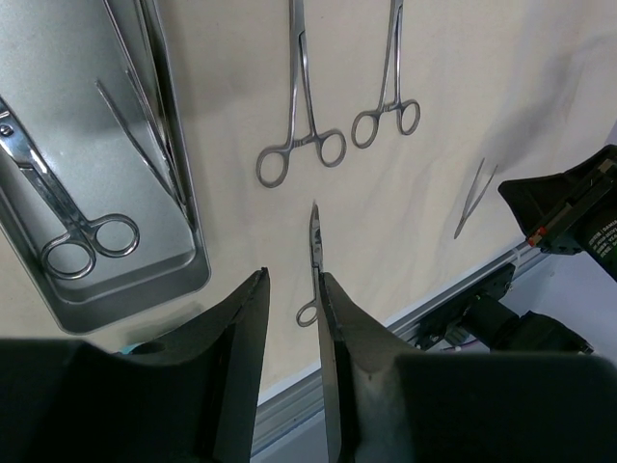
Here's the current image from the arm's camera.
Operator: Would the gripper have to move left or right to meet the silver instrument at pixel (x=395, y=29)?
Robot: right
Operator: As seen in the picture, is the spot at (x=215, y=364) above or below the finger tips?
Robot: below
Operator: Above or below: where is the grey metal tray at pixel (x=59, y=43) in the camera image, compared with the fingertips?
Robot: above
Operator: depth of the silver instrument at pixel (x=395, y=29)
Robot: 26.2 centimeters
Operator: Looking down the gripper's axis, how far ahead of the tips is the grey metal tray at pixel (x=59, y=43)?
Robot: 9.0 centimeters
